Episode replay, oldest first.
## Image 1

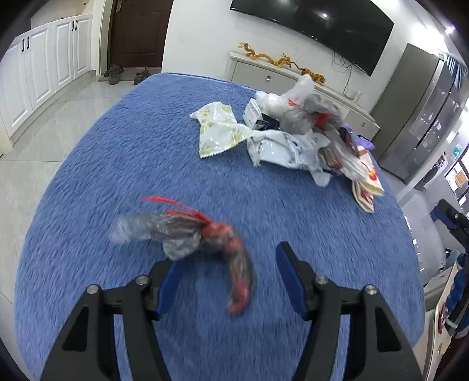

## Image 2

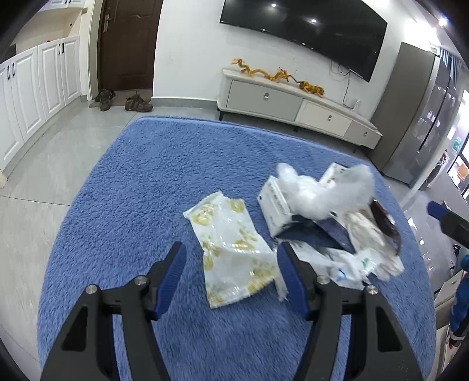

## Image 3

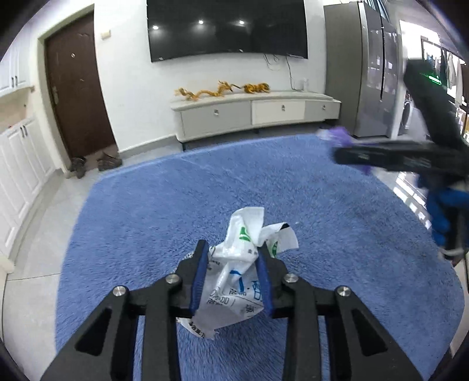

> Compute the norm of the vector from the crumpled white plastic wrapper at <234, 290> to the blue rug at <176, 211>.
Approx. 18.6 cm.
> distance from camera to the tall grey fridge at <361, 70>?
Approx. 115.2 cm.
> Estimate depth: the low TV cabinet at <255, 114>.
Approx. 144.2 cm.
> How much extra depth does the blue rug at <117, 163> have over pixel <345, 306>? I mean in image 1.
Approx. 9.4 cm.
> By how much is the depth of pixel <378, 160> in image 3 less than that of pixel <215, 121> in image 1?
8.2 cm.
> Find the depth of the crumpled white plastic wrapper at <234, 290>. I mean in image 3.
Approx. 10.9 cm.
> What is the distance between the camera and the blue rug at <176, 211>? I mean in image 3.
Approx. 26.8 cm.
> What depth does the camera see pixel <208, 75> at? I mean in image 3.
Approx. 132.3 cm.
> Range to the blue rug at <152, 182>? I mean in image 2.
Approx. 19.2 cm.
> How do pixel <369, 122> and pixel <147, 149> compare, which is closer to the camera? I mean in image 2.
Pixel <147, 149>.
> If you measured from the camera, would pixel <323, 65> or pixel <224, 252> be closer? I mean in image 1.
Pixel <224, 252>.
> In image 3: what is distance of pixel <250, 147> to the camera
Approx. 41.7 cm.
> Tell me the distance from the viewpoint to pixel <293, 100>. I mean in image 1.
Approx. 17.6 cm.
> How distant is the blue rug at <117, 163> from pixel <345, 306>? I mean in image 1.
Approx. 21.5 cm.
